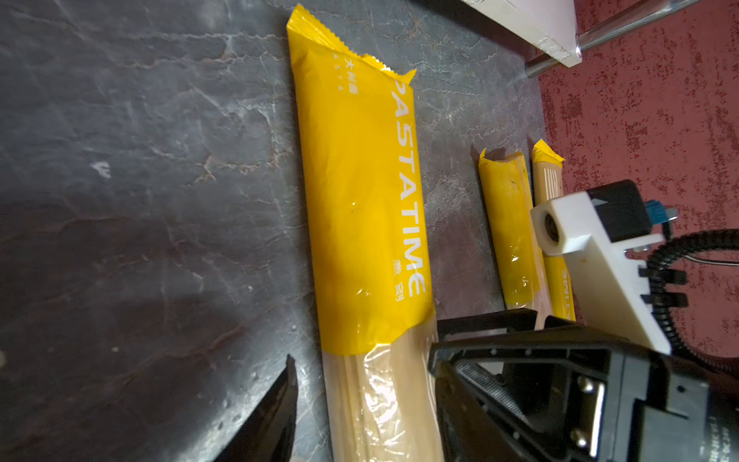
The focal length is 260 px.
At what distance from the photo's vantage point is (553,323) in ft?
0.544

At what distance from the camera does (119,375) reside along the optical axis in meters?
0.090

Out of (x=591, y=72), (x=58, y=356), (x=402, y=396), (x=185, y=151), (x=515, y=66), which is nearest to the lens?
(x=58, y=356)

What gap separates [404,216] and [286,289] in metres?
0.074

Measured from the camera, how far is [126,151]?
0.096 metres

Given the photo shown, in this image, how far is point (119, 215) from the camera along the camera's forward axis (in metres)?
0.093

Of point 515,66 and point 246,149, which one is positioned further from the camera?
point 515,66

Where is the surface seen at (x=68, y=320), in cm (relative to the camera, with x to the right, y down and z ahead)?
(-9.6, 2.7, 8.3)

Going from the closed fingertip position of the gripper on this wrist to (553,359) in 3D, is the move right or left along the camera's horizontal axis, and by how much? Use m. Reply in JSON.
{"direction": "right", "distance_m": 0.087}

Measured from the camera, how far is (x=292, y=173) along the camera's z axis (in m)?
0.138

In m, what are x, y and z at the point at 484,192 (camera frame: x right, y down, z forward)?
(0.127, -0.038, 0.281)

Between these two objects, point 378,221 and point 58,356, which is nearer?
point 58,356

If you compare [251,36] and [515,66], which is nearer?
[251,36]

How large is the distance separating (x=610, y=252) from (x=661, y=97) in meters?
0.467

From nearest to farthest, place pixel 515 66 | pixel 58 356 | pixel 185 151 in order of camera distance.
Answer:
1. pixel 58 356
2. pixel 185 151
3. pixel 515 66

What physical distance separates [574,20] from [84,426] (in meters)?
0.590

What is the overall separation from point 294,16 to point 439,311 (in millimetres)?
208

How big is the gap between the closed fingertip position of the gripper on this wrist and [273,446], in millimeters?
34

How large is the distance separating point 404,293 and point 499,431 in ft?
0.273

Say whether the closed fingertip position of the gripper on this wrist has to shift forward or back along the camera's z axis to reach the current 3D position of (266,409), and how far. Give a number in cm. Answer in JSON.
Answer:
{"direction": "back", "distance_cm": 2.2}

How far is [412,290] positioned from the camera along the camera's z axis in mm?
151

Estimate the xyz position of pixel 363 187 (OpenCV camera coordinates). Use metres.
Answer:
(-0.002, -0.020, 0.134)

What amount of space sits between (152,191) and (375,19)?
0.605 ft

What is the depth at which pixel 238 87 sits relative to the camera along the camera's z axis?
0.124 meters

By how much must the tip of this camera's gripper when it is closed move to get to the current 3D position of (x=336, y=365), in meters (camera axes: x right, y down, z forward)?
(-0.014, 0.012, 0.034)

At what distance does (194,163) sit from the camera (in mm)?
110

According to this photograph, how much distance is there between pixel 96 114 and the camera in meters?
0.092
